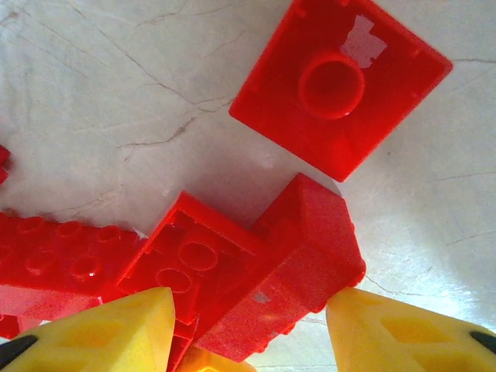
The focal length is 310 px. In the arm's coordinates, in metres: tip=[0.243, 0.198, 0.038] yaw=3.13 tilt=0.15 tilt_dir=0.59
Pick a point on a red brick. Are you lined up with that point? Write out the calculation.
Red brick: pixel (291, 264)
Going straight down, the gripper lands at: (249, 301)
Offset right in the picture ≈ 0.012 m
Offset up in the picture ≈ 0.019 m
Picture right, in the arm's axes = (cos(yaw), sin(yaw)) = (cos(3.13), sin(3.13)) = (-1.000, 0.012)
Picture up, in the arm's axes = (-sin(yaw), cos(yaw)) = (-0.012, -1.000)
Move = offset right × picture right + offset up × picture up = 0.012 × (-1.000, 0.012) + 0.019 × (-0.012, -1.000) = (-0.012, -0.019) m
Goal = tip + move = (0.243, 0.198) + (-0.012, -0.019) = (0.231, 0.179) m
Distance to move = √((-0.012)² + (-0.019)²) = 0.022 m
Lined up (within 0.02 m)? 0.022 ≥ 0.02, so no
